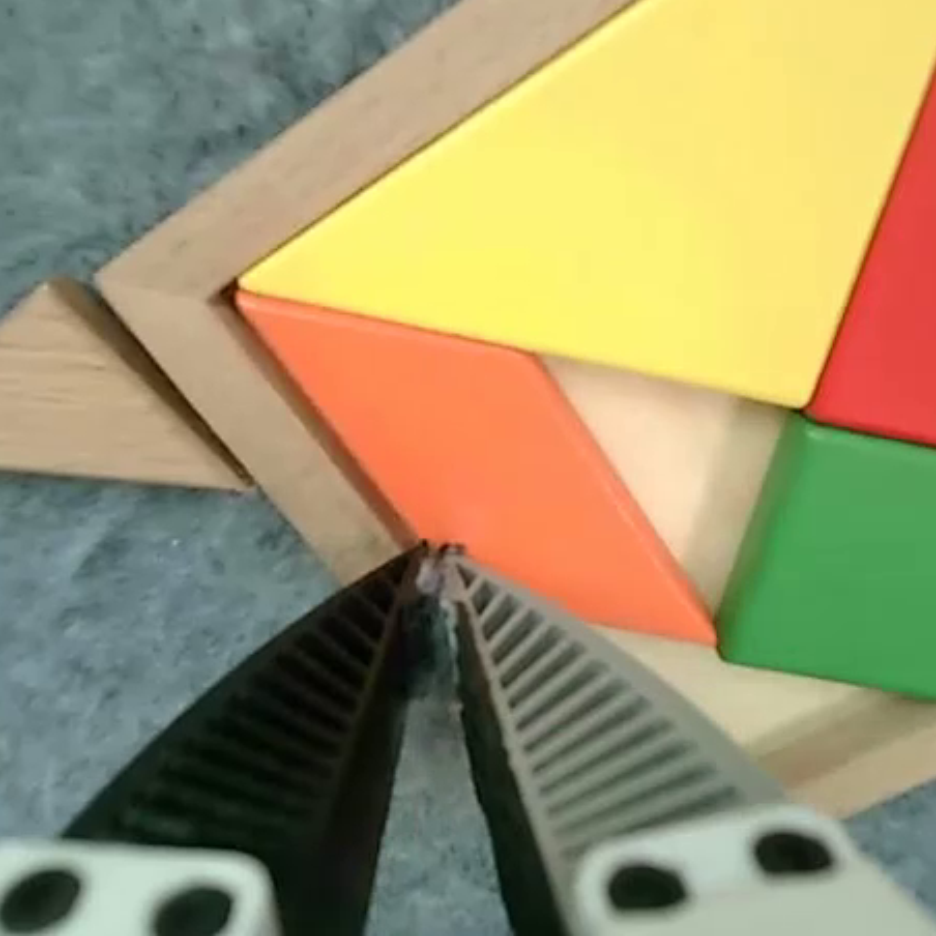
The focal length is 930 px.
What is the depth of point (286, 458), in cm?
11.8
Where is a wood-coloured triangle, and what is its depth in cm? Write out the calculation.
Pixel: (61, 396)
Endpoints: (56, 475), (73, 285)
Apparent span = sqrt((73 - 56)^2 + (475 - 285)^2) = 191 px
True span ≈ 2.4 cm
Depth = focal length * true span / apparent span = 930 * 2.4 / 191 = 11.7 cm
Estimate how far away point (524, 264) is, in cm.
10.7
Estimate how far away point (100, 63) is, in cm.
10.8
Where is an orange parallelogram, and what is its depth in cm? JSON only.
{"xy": [485, 462], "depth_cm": 11.9}
